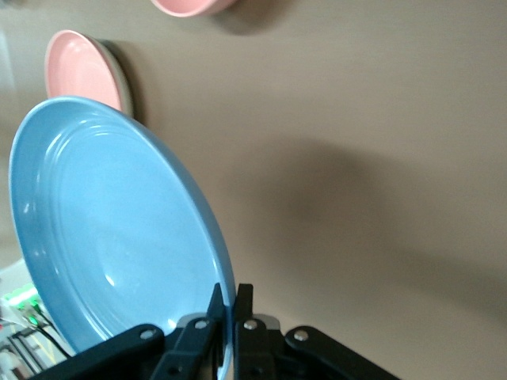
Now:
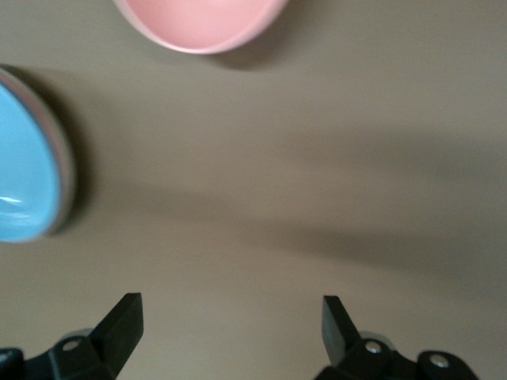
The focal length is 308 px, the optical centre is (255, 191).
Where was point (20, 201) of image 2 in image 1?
[99, 136]
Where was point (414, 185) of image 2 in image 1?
[373, 147]
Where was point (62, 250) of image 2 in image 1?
hidden
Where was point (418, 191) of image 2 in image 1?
[377, 155]
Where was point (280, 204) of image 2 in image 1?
[258, 156]
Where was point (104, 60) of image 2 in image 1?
[149, 29]
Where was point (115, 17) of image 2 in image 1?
out of view
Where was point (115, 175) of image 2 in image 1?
[152, 121]
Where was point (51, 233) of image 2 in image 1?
hidden
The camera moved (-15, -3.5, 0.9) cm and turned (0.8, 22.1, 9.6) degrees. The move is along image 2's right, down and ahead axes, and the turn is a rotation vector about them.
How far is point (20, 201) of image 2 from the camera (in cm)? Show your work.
Same point in image 1: (99, 136)
Lens distortion: small
Without the rotation = (99, 136) rotated by (-0.8, -22.1, -9.6) degrees = (-108, 170)
Parallax in x = -108 - 20 = -128 px
Pixels from centre = -108 - 255 = -363 px
Depth = (focal length × move right - pixels from centre × move ahead) / parallax = (308 × (-15) - (-363) × 0.9) / (-128) = (-4620 - (-326.7)) / (-128) = -4293.3 / (-128) = 33.5 cm
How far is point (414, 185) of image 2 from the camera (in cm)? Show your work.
Same point in image 1: (373, 147)
Lens distortion: small
Without the rotation = (373, 147) rotated by (-0.8, -22.1, -9.6) degrees = (241, 146)
Parallax in x = 241 - 414 = -173 px
Pixels from centre = 241 - 255 = -14 px
Depth = (focal length × move right - pixels from centre × move ahead) / parallax = (308 × (-15) - (-14) × 0.9) / (-173) = (-4620 - (-12.6)) / (-173) = -4607.4 / (-173) = 26.6 cm
